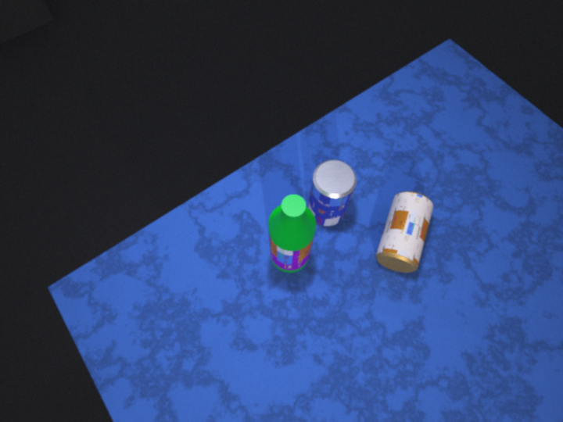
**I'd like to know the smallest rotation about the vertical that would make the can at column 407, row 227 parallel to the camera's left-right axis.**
approximately 68°

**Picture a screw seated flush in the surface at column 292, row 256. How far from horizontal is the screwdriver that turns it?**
approximately 0°

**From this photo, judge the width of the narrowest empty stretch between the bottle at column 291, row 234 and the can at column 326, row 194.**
approximately 4.0 centimetres

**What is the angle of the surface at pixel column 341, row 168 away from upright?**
approximately 90°

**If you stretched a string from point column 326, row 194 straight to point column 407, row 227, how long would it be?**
approximately 14.5 centimetres

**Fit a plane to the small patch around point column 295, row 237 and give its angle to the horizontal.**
approximately 63°

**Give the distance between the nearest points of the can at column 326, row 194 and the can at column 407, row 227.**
approximately 7.0 centimetres

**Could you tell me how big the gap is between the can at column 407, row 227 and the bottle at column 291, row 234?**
approximately 10.7 centimetres

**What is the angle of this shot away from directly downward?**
approximately 24°

